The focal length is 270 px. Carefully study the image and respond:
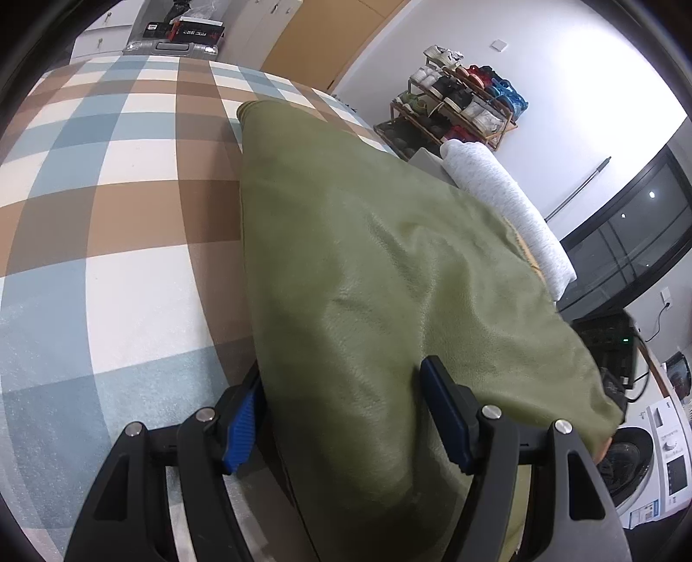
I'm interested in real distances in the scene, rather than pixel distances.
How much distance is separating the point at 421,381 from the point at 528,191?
1462mm

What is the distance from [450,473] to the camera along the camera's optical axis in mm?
86

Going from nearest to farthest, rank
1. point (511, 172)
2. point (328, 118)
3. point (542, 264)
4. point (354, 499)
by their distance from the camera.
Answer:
point (354, 499) → point (542, 264) → point (328, 118) → point (511, 172)

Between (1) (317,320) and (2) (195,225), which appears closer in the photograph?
(1) (317,320)

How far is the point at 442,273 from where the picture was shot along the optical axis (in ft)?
0.539

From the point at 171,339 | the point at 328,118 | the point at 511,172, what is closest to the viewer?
the point at 171,339

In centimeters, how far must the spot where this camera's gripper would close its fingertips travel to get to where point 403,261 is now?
6.8

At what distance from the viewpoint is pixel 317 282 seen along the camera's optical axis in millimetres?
107

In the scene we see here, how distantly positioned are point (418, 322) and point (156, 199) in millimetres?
165

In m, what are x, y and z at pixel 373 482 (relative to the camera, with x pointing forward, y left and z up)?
(0.075, -0.009, -0.063)

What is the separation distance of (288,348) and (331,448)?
0.039 m

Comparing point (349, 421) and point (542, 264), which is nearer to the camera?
point (349, 421)

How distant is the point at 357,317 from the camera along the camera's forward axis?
106 mm

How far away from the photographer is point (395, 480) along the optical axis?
7.8cm

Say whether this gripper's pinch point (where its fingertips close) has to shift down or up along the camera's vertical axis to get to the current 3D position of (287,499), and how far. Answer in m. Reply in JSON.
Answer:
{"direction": "down", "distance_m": 0.047}

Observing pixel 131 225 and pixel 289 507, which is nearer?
pixel 289 507

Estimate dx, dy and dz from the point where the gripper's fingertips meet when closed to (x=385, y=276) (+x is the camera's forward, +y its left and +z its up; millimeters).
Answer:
(4, -20, 45)

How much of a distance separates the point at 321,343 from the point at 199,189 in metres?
0.132

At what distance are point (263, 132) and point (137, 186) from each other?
0.092 m

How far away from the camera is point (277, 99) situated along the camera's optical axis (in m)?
0.319

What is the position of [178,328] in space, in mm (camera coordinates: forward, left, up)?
(98, 72, -14)

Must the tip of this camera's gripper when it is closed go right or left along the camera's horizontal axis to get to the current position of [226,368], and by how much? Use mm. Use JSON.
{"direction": "left", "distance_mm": 50}

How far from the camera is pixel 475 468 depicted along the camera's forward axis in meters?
0.060

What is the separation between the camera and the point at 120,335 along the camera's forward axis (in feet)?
0.263

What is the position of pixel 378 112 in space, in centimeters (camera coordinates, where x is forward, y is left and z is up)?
(159.7, -23.3, 133.4)

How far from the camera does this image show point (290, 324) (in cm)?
9.6

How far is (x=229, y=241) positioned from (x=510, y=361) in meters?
0.187
